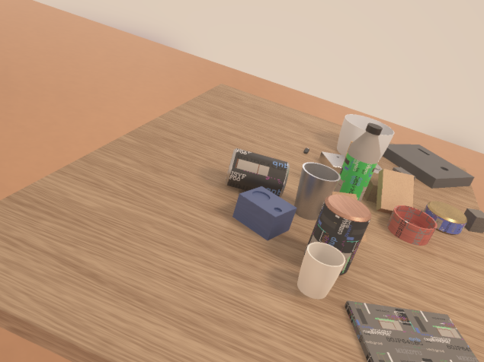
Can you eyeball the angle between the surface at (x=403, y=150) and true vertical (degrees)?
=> 90 deg.
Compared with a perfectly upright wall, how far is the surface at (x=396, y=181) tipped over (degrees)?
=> 45 deg.
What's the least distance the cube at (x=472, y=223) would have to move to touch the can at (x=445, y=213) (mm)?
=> 22 mm.
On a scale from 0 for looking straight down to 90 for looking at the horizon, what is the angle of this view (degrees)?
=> 64 deg.
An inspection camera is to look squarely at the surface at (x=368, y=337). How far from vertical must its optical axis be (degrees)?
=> 1 deg.
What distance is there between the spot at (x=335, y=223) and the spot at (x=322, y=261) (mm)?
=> 62 mm.
